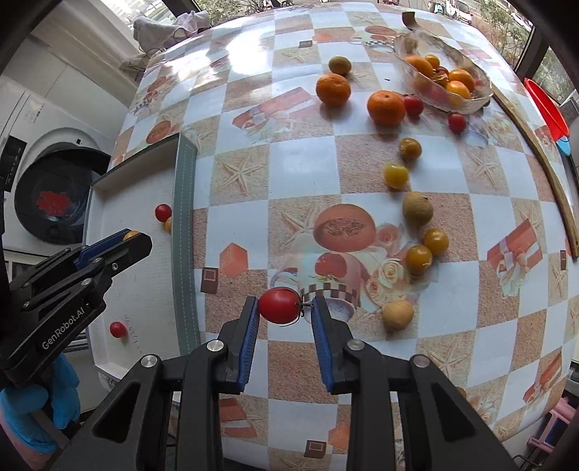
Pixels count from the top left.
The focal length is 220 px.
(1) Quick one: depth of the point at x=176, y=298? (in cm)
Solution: 17.7cm.
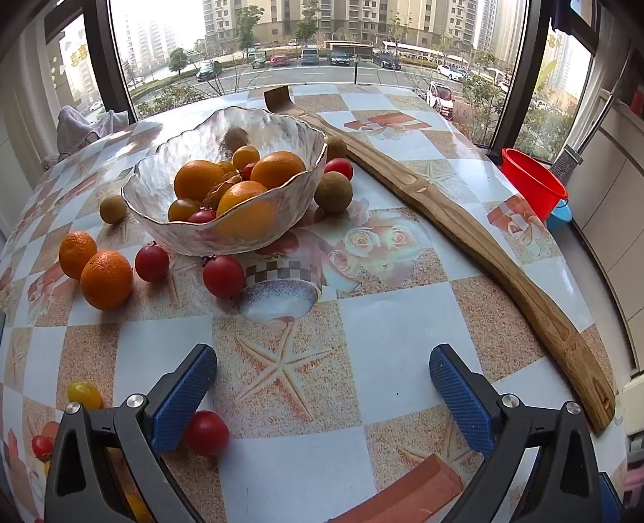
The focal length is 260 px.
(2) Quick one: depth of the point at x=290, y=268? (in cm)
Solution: 14.2cm.
